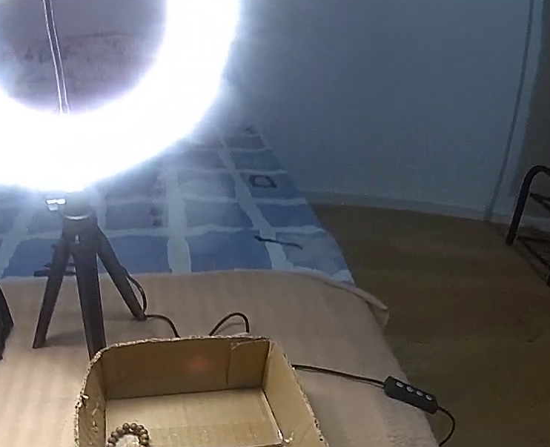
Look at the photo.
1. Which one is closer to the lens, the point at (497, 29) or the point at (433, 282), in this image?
Closer: the point at (433, 282)
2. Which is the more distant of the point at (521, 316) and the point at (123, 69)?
Farther: the point at (521, 316)
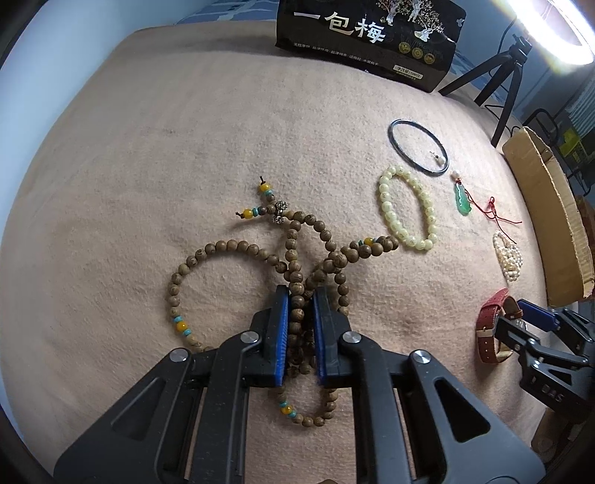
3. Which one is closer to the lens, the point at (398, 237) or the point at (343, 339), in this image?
Closer: the point at (343, 339)
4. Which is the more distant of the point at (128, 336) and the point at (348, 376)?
Farther: the point at (128, 336)
